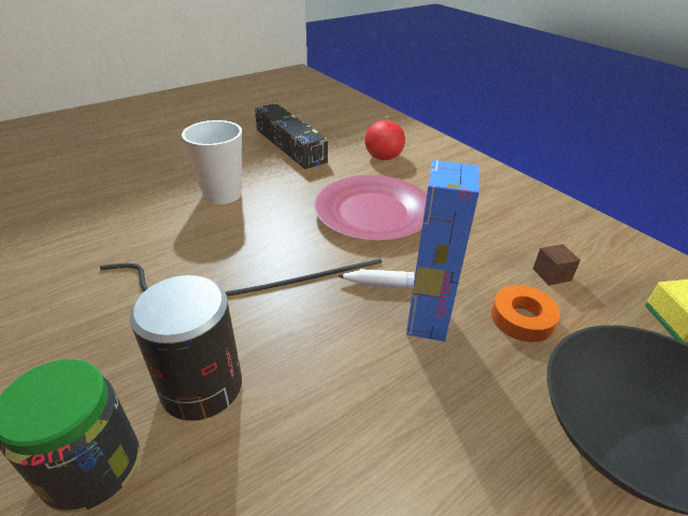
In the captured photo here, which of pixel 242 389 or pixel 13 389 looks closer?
pixel 13 389

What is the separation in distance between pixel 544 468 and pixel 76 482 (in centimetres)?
35.3

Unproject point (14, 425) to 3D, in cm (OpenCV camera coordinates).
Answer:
(-21.1, 10.7, 30.2)

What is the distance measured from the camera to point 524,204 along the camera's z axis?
69.7cm

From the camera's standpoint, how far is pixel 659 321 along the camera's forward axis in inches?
20.23

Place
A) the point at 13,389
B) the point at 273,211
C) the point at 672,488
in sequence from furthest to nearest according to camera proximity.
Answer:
the point at 273,211, the point at 672,488, the point at 13,389

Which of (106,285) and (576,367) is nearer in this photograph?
(576,367)

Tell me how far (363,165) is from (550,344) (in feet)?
1.394

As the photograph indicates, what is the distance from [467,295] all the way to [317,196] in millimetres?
260

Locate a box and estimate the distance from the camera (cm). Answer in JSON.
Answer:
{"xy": [291, 135], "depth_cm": 76.6}

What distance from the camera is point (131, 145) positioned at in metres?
0.825

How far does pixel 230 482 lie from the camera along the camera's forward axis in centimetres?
37.1

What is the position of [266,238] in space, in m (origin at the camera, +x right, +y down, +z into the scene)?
(-0.103, -0.026, 0.622)

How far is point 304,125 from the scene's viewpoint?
0.798 meters

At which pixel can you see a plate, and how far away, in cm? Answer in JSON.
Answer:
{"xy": [372, 206], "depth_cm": 67.8}

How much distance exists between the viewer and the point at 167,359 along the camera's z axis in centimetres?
35.6

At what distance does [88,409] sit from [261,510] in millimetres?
146

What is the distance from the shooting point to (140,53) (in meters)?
0.972

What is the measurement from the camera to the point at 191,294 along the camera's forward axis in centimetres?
37.8

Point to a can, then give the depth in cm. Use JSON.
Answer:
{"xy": [188, 346], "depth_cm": 35.1}
